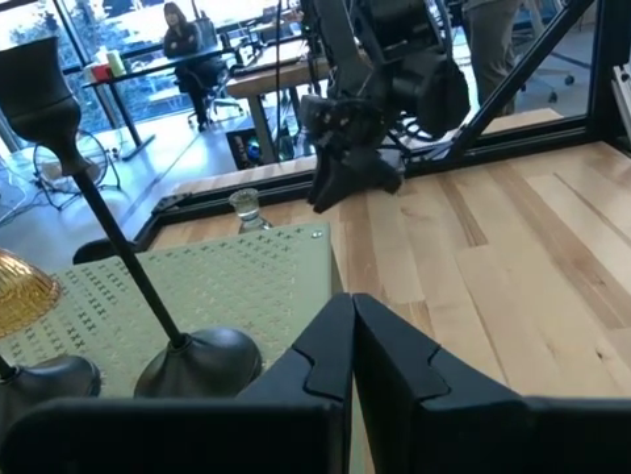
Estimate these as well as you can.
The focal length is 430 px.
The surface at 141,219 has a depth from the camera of 282.4 cm.
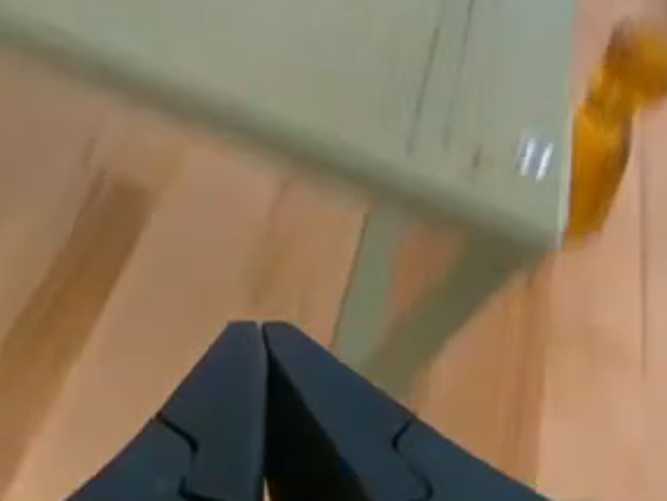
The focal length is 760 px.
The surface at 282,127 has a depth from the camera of 18.6 cm.
